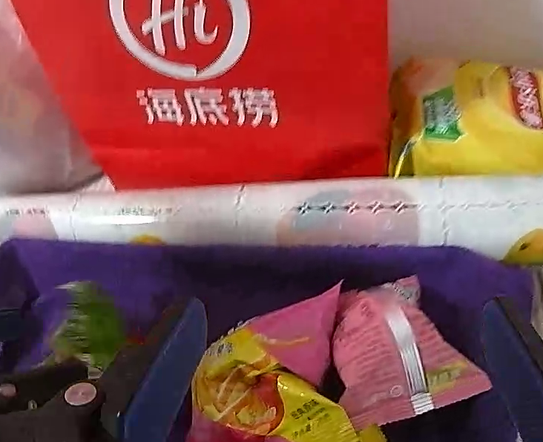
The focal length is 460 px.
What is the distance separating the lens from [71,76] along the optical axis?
0.275 metres

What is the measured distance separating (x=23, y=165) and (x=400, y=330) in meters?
0.309

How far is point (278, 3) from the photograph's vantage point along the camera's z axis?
206 mm

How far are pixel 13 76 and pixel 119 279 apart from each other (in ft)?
0.591

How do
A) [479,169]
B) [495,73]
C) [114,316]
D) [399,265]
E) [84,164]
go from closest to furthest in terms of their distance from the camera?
[114,316], [399,265], [479,169], [495,73], [84,164]

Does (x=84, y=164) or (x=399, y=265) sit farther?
(x=84, y=164)

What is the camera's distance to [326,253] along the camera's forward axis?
10.42 inches

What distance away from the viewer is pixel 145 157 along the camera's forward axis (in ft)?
1.071

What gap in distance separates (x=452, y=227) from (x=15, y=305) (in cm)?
30.7

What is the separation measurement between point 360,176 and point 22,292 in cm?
26.4

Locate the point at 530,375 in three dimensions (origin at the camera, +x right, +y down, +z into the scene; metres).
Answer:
(0.050, 0.032, 0.077)

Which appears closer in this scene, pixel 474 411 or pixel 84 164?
pixel 474 411

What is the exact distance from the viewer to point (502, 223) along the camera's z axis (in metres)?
0.245

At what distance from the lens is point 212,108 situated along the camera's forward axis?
0.902 feet

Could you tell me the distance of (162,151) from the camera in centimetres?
31.9

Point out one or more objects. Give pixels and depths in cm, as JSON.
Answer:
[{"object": "red shopping bag", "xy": [204, 1], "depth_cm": 21.3}]

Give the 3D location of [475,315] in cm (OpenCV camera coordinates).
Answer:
(10.8, 5.3, 22.5)

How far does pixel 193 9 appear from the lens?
21.9cm
